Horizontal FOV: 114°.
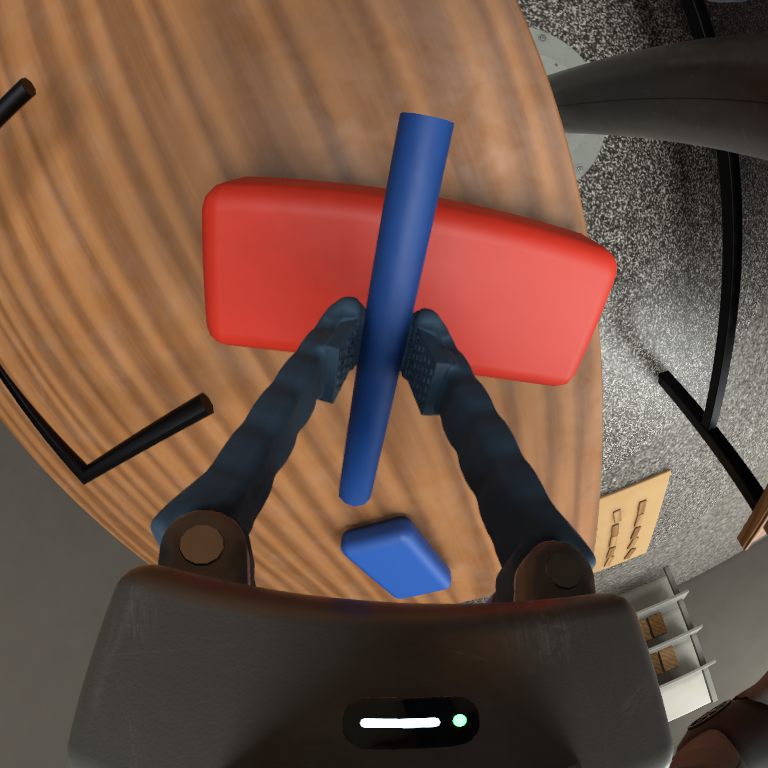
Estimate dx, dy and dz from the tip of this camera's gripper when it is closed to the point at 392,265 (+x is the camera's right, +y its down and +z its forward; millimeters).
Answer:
(4, -22, -35)

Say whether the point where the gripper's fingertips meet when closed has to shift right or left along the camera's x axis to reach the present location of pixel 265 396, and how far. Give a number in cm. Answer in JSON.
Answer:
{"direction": "left", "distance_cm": 3.4}

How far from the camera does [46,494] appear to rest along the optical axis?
95.1 centimetres

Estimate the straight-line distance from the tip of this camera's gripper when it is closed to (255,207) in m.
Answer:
0.15

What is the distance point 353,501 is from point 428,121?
0.635 ft

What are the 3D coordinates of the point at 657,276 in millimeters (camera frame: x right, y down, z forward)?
(1043, -410, 1181)

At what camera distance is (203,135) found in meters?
0.27

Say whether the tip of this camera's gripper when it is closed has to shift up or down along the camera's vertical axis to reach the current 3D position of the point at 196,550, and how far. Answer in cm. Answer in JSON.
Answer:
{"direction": "down", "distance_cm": 5.4}

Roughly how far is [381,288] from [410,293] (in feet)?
0.04

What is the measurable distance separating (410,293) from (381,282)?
0.01 metres

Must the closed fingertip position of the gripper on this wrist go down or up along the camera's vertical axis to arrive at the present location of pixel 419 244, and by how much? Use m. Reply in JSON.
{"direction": "up", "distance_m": 0.029}

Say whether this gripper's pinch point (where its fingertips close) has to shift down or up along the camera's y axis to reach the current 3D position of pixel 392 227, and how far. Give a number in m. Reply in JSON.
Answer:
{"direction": "up", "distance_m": 0.034}

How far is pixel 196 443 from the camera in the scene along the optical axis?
480mm

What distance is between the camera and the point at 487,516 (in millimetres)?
106

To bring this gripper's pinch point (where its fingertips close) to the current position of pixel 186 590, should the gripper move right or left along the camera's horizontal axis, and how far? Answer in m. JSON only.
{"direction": "left", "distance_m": 0.030}

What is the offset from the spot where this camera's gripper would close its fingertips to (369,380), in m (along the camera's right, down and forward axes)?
(-0.006, 0.021, -0.005)

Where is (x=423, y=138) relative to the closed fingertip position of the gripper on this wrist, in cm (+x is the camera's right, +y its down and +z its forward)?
(1.4, -6.1, -6.3)

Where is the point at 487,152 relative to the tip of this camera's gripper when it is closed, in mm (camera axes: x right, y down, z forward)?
(90, -177, 110)

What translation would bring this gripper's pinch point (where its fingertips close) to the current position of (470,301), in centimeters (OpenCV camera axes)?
(6.6, -4.0, 10.8)

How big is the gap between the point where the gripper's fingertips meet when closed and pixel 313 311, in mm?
129
